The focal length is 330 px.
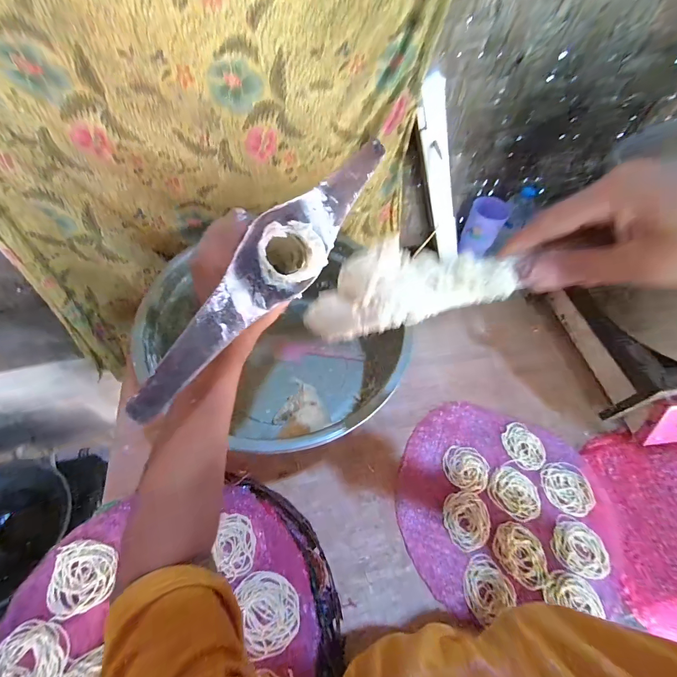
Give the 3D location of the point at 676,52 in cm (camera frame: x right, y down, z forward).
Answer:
(68.8, -58.2, 67.5)

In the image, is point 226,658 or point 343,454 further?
point 343,454

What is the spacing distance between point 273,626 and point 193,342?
0.362 metres

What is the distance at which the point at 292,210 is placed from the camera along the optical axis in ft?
0.915

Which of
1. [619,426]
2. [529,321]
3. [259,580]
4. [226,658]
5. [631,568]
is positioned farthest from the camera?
[529,321]

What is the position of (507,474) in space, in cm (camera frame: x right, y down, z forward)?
(28.8, 23.1, 56.4)

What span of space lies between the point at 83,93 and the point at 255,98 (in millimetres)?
216

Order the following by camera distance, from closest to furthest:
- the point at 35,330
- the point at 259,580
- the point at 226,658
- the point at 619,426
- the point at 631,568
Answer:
the point at 226,658, the point at 259,580, the point at 631,568, the point at 619,426, the point at 35,330

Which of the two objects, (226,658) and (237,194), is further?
(237,194)

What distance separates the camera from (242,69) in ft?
1.455

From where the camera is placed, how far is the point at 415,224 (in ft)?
2.964

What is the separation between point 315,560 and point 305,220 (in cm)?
42.1

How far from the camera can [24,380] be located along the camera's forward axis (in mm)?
931

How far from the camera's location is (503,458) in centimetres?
57.8

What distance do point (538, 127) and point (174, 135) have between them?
30.03 inches

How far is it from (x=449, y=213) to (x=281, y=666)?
824mm

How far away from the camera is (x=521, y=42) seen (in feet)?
1.934

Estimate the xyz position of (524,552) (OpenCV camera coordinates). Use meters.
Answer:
(0.283, 0.326, 0.505)

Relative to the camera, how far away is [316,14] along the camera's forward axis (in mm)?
415

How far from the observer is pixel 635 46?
645mm

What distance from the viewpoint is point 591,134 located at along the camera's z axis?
2.613ft

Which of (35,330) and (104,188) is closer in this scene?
(104,188)

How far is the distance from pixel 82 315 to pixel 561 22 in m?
1.071
